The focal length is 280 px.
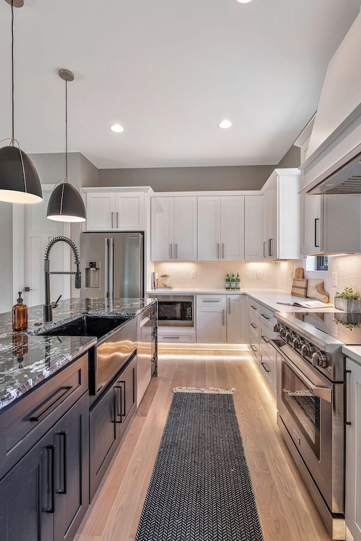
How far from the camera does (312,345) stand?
4.64ft

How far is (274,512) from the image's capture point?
1.40 m

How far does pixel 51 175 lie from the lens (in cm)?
413

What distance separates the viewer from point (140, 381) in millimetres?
2399

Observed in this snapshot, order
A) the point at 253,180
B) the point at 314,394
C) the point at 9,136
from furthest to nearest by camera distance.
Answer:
the point at 253,180
the point at 9,136
the point at 314,394

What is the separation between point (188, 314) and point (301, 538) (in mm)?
2878

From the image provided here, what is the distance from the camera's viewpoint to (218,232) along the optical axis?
170 inches

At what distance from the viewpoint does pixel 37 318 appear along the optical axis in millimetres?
1808

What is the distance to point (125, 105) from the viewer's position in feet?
9.47

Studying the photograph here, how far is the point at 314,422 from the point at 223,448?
789 mm

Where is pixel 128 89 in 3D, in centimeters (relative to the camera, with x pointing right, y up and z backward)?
(-48, 167, -262)

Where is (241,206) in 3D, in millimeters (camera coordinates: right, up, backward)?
(932, 970, -4280)

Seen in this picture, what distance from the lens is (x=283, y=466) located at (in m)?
1.74

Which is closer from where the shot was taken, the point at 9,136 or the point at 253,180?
the point at 9,136

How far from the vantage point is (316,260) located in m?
3.12

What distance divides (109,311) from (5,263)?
2872mm

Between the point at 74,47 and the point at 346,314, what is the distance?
111 inches

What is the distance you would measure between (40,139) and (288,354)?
12.7 feet

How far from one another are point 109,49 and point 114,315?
2002 millimetres

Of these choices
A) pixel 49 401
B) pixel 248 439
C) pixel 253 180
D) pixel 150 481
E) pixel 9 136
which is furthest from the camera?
pixel 253 180

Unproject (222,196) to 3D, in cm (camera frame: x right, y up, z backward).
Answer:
(65, 113, -430)

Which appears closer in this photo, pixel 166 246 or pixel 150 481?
pixel 150 481

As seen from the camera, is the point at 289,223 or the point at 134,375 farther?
the point at 289,223
